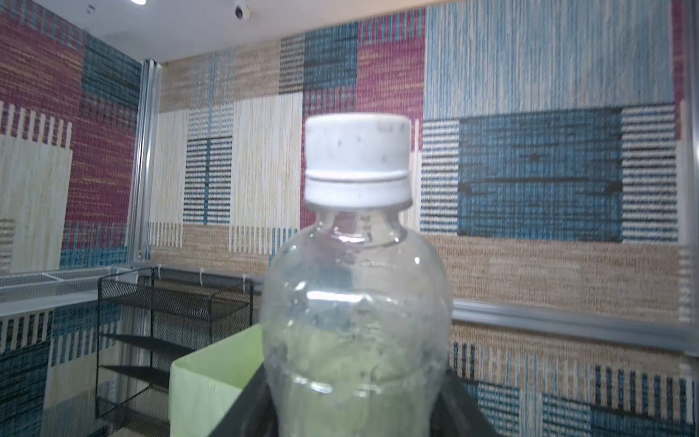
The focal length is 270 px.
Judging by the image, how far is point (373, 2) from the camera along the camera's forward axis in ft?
1.712

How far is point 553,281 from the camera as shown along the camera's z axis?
0.461m

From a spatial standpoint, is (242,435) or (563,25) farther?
(563,25)

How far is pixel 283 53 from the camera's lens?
2.064 ft

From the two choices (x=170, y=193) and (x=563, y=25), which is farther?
(x=170, y=193)

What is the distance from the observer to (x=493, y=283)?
49.2 centimetres

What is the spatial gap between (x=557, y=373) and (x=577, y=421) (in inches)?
2.90

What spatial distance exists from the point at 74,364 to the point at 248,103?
72.4 centimetres

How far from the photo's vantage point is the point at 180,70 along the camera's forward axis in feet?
2.445

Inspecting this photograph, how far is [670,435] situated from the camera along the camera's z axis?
409 millimetres

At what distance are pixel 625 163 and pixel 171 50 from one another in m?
1.023

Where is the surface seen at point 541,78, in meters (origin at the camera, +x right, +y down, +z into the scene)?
(0.346, -0.236, 0.464)

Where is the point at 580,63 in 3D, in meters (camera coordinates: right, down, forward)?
(0.403, -0.253, 0.447)

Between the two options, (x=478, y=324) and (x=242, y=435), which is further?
(x=478, y=324)

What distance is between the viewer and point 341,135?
0.225 feet

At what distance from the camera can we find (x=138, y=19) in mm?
598

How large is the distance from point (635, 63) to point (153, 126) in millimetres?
1092

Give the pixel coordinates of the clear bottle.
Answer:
(356, 325)
